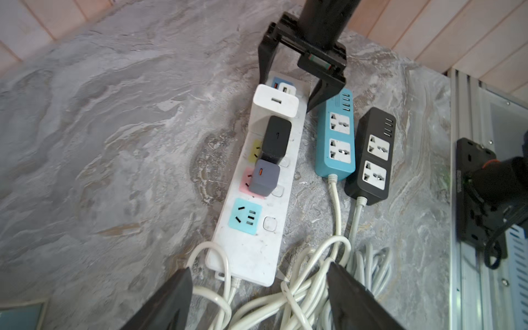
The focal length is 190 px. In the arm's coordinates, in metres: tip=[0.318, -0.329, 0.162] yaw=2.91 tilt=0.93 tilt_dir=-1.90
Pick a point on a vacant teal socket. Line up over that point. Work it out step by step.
Vacant teal socket: at (245, 217)
Where the gripper would land: (246, 268)
Offset right in the image ≈ -0.002 m
Offset up in the image ≈ 0.052 m
Image right, in the arm's axes = (cos(yaw), sin(yaw)) = (cos(2.91), sin(2.91)) = (-0.973, 0.230)
Image up, in the arm's axes = (-sin(yaw), cos(yaw)) = (-0.230, -0.973)
Move = offset right × image right + offset up × image up = -0.002 × (-0.973, 0.230) + 0.052 × (-0.230, -0.973) = (-0.010, -0.051) m
Goal = tip + move = (0.318, -0.329) + (-0.010, -0.051) = (0.308, -0.380) m
Distance to move = √((-0.010)² + (-0.051)²) = 0.052 m
Lined up already (within 0.02 m)? 0.052 ≥ 0.02, so no
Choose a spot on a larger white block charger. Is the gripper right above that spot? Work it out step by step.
Larger white block charger: at (275, 104)
Where the gripper would land: (246, 268)
Offset right in the image ≈ 0.027 m
Offset up in the image ≈ 0.165 m
Image right, in the arm's axes = (cos(yaw), sin(yaw)) = (cos(2.91), sin(2.91)) = (-0.973, 0.230)
Image up, in the arm's axes = (-sin(yaw), cos(yaw)) = (-0.230, -0.973)
Move = offset right × image right + offset up × image up = 0.027 × (-0.973, 0.230) + 0.165 × (-0.230, -0.973) = (-0.064, -0.154) m
Goal = tip + move = (0.318, -0.329) + (-0.064, -0.154) = (0.254, -0.483) m
Distance to move = √((-0.064)² + (-0.154)²) = 0.167 m
Lined up (within 0.02 m)? 0.167 ≥ 0.02, so no
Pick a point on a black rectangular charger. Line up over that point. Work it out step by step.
Black rectangular charger: at (275, 137)
Where the gripper would land: (246, 268)
Offset right in the image ≈ 0.028 m
Offset up in the image ≈ 0.127 m
Image right, in the arm's axes = (cos(yaw), sin(yaw)) = (cos(2.91), sin(2.91)) = (-0.973, 0.230)
Image up, in the arm's axes = (-sin(yaw), cos(yaw)) = (-0.230, -0.973)
Move = offset right × image right + offset up × image up = 0.028 × (-0.973, 0.230) + 0.127 × (-0.230, -0.973) = (-0.056, -0.117) m
Goal = tip + move = (0.318, -0.329) + (-0.056, -0.117) = (0.262, -0.446) m
Distance to move = √((-0.056)² + (-0.117)²) = 0.130 m
Lined up already (within 0.02 m)? 0.130 ≥ 0.02, so no
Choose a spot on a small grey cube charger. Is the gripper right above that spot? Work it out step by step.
Small grey cube charger: at (264, 178)
Where the gripper would land: (246, 268)
Offset right in the image ≈ 0.016 m
Offset up in the image ≈ 0.085 m
Image right, in the arm's axes = (cos(yaw), sin(yaw)) = (cos(2.91), sin(2.91)) = (-0.973, 0.230)
Image up, in the arm's axes = (-sin(yaw), cos(yaw)) = (-0.230, -0.973)
Move = offset right × image right + offset up × image up = 0.016 × (-0.973, 0.230) + 0.085 × (-0.230, -0.973) = (-0.035, -0.079) m
Goal = tip + move = (0.318, -0.329) + (-0.035, -0.079) = (0.283, -0.408) m
Distance to move = √((-0.035)² + (-0.079)²) = 0.086 m
Lined up (within 0.02 m)? 0.086 ≥ 0.02, so no
